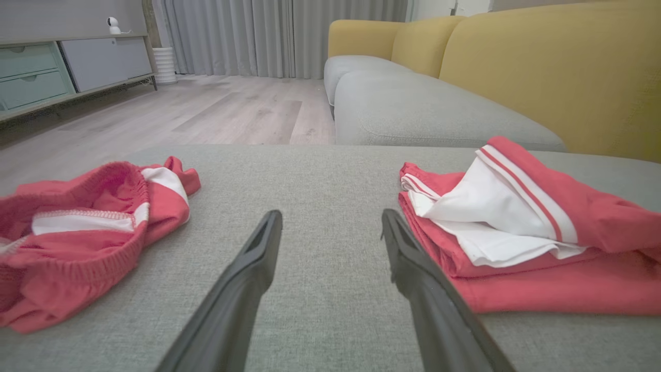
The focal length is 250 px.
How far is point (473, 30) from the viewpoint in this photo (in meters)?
1.153

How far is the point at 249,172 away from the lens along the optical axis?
12.32 inches

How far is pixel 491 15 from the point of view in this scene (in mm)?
1096

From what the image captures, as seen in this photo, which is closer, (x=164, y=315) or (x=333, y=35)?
(x=164, y=315)

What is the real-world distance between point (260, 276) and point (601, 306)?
22.0 centimetres

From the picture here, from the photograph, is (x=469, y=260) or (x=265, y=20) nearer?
(x=469, y=260)

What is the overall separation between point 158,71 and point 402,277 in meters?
3.352

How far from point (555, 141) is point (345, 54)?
2.412 meters

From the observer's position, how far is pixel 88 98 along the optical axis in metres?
2.060

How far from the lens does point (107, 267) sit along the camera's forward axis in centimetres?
15.7

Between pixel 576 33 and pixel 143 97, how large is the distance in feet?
9.201

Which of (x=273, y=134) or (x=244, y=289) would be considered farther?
(x=273, y=134)

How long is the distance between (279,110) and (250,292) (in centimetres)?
206.0

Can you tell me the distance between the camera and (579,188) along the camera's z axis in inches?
7.30

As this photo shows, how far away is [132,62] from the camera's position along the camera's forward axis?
2.077 meters

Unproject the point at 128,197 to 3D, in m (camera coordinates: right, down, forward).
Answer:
(-0.179, -0.001, 0.220)

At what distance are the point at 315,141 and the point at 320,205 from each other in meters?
1.223

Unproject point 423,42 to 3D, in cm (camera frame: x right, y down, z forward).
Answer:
(63.0, -105.6, 169.1)

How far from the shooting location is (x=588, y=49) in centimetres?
61.7

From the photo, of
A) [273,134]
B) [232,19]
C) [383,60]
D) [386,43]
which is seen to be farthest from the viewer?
[232,19]

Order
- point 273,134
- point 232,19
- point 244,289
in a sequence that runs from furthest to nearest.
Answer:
point 232,19 → point 273,134 → point 244,289

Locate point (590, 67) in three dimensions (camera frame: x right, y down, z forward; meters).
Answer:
(0.672, -0.338, 0.615)

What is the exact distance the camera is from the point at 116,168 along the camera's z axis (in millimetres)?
215
